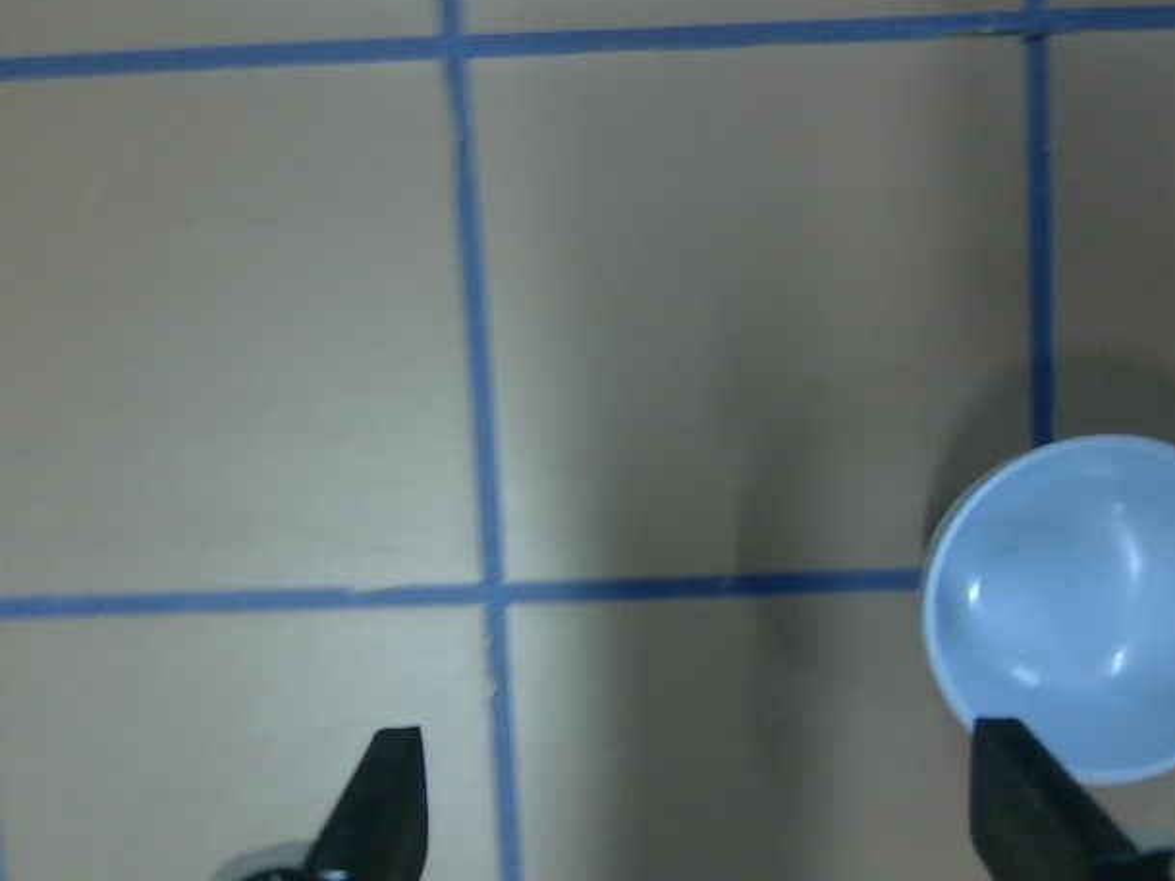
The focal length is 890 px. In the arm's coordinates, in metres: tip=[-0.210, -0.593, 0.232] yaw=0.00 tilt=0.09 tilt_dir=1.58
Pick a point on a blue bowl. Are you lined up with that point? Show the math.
Blue bowl: pixel (1077, 612)
Going straight down, the gripper lands at: (656, 538)
Offset right in the image ≈ 0.181 m
Offset up in the image ≈ -0.035 m
Image right, in the arm's axes = (cos(yaw), sin(yaw)) = (cos(0.00), sin(0.00)) = (1.000, 0.000)
Image up, in the arm's axes = (-sin(yaw), cos(yaw)) = (0.000, 1.000)
Move = offset right × image right + offset up × image up = 0.181 × (1.000, 0.000) + (-0.035) × (0.000, 1.000) = (0.181, -0.035) m
Target = tip + move = (-0.210, -0.593) + (0.181, -0.035) = (-0.029, -0.628) m
Distance to move = √(0.181² + (-0.035)²) = 0.184 m
Lined up (within 0.02 m)? 0.184 ≥ 0.02, so no
